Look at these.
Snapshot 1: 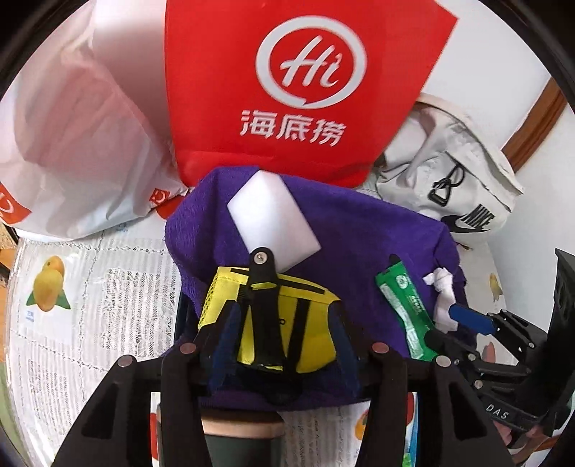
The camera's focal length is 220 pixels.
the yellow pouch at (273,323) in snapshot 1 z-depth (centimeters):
15.1
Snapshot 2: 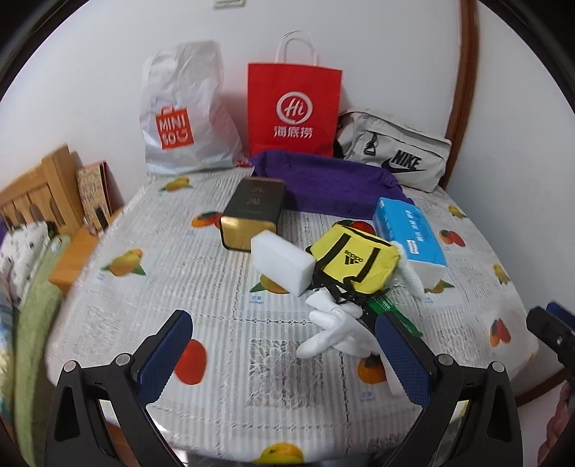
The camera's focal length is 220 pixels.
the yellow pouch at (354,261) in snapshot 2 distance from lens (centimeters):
25.9
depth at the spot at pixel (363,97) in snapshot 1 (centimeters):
15.1
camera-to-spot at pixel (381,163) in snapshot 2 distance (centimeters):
51.9
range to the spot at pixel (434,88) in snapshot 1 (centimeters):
22.5
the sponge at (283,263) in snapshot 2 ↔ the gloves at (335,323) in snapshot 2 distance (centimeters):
9.4
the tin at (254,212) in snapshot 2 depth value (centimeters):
29.1
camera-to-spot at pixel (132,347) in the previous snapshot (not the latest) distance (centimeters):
14.6
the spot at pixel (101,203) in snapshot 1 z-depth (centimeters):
14.5
